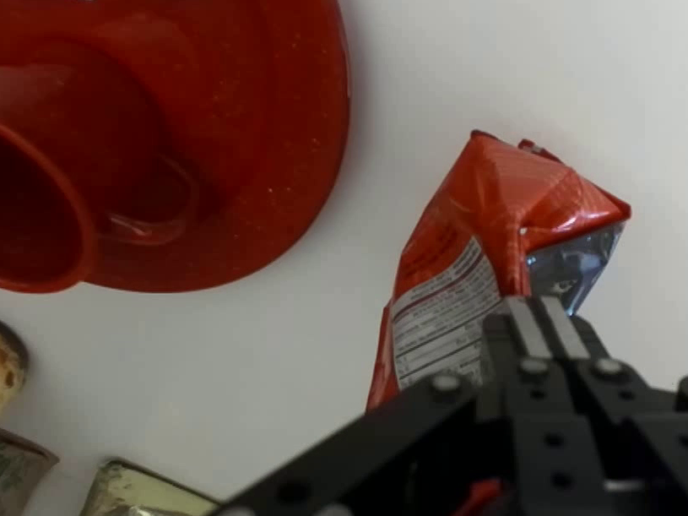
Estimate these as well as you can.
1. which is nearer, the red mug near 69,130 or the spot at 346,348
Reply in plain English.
Of the red mug near 69,130 and the spot at 346,348, the shallower in depth is the red mug near 69,130.
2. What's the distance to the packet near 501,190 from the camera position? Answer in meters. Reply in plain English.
From the lens, the packet near 501,190 is about 0.187 m away.
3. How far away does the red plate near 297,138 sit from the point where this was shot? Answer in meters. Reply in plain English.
The red plate near 297,138 lies at roughly 0.293 m from the camera.
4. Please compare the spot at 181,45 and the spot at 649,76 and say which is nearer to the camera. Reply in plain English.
Looking at the spot at 181,45 and the spot at 649,76, the camera sits closer to the spot at 649,76.
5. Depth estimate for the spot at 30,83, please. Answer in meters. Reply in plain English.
From where the picture was taken, the spot at 30,83 is about 0.268 m away.
